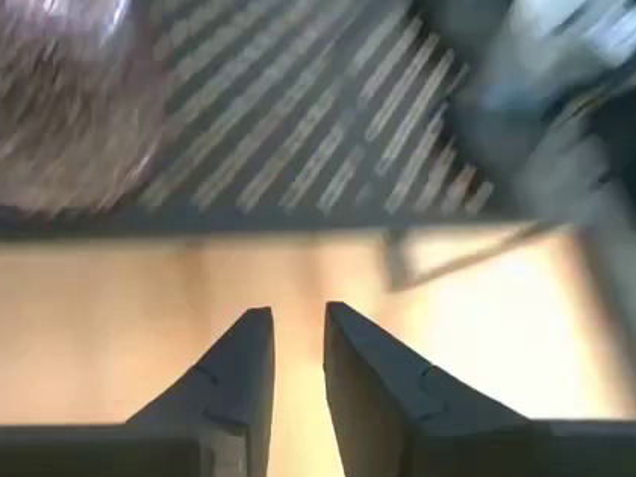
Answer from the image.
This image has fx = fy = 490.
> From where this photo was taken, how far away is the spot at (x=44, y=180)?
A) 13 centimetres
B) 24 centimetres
A
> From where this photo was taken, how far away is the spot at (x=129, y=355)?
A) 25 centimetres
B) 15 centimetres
A
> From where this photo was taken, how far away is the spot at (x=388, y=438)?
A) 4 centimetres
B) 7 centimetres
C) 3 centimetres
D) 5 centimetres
B
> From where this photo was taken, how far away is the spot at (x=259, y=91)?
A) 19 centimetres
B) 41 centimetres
A
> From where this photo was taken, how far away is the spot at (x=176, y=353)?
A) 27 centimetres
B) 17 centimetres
A
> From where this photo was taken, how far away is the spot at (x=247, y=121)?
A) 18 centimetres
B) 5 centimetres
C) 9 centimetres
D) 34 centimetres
A
